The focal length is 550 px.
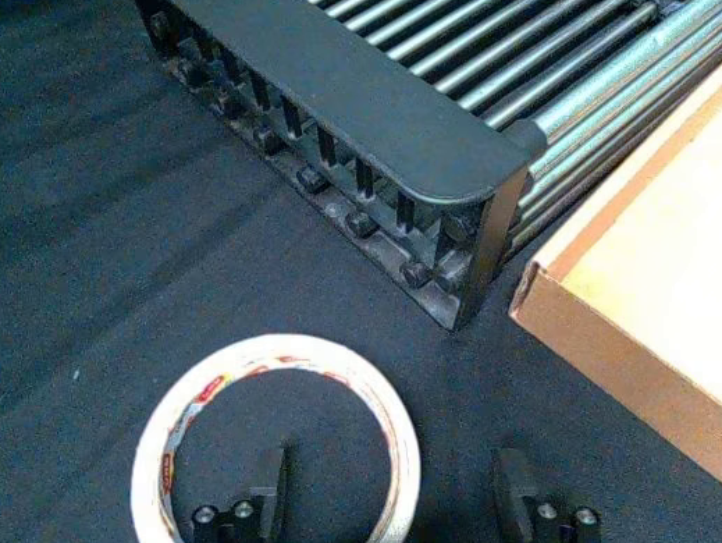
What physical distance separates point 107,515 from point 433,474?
0.11 metres

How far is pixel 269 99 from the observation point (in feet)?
0.80

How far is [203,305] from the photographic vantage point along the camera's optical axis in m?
0.22

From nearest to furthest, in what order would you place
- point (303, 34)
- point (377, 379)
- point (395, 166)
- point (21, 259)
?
point (395, 166) → point (303, 34) → point (377, 379) → point (21, 259)

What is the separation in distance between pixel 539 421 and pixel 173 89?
9.48 inches

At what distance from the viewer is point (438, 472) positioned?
18.0cm

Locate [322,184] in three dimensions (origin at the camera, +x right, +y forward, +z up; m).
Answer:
(-0.017, 0.239, 0.037)

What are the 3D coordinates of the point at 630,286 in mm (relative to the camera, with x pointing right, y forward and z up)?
(106, 213, -6)

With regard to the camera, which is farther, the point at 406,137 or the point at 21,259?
the point at 21,259

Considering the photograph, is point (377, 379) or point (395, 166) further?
point (377, 379)

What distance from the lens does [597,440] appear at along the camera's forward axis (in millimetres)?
183

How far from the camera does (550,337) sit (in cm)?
19.7

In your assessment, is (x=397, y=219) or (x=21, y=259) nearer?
(x=397, y=219)

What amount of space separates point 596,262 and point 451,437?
9.5 centimetres

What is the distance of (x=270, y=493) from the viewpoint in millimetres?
159

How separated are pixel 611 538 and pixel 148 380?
16.8cm

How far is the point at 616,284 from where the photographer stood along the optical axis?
0.21 m

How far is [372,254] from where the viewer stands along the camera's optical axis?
0.23 meters

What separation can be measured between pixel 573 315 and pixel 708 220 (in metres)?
0.10

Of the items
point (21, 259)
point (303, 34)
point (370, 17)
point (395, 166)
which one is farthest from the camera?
point (370, 17)

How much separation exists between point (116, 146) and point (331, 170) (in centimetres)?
11.8

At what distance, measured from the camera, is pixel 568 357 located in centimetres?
19.6

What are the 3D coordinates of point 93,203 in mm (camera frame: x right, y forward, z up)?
(-121, 251, 30)
